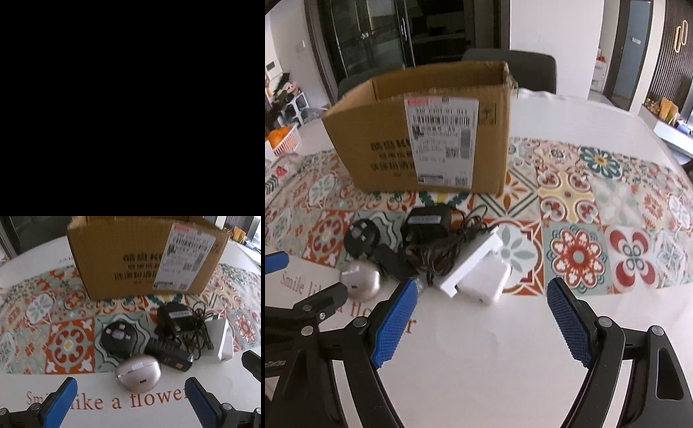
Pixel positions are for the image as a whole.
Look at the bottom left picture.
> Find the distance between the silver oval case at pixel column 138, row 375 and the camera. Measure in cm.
15.9 centimeters
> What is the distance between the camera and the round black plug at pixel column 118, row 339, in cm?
18.8 centimeters
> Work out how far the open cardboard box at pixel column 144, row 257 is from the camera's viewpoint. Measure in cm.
18.0 centimeters
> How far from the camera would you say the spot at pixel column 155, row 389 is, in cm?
17.5 centimeters
